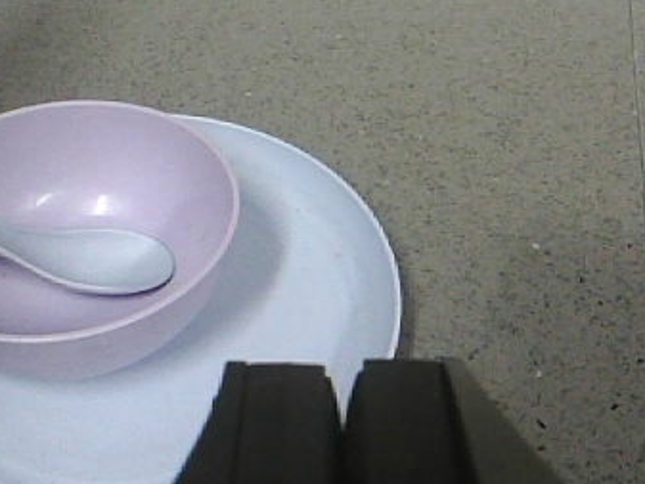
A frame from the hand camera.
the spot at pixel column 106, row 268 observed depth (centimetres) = 40.4
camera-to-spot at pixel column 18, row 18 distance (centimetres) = 56.3
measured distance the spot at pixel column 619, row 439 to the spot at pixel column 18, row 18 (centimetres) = 41.1
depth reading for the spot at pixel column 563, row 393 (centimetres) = 38.5
